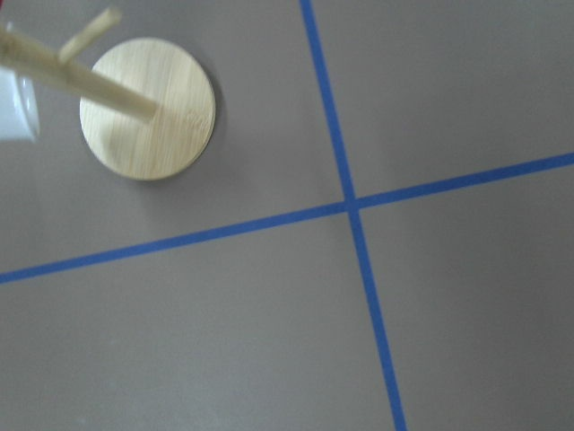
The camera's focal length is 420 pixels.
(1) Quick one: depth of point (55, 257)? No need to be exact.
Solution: 40cm
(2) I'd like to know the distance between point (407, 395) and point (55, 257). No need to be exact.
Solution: 36cm
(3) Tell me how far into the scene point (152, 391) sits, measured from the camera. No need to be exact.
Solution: 40cm
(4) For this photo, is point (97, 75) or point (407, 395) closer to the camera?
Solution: Point (97, 75)
